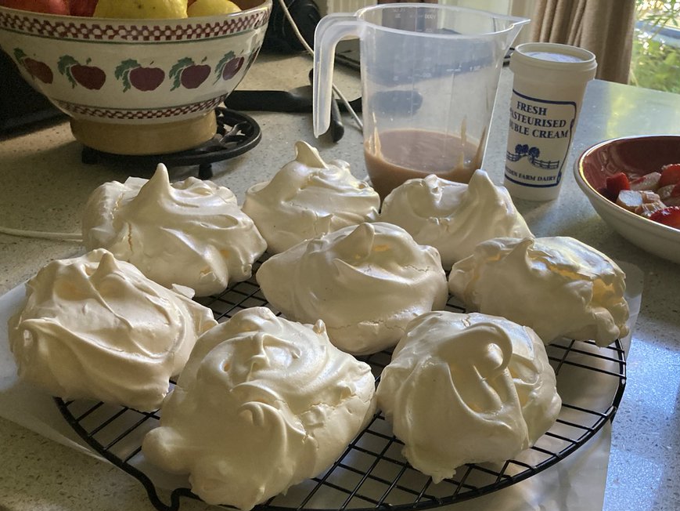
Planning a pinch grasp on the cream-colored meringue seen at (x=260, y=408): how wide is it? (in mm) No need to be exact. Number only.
126

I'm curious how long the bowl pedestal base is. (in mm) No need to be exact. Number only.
117

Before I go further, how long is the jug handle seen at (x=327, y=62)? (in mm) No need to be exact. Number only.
98

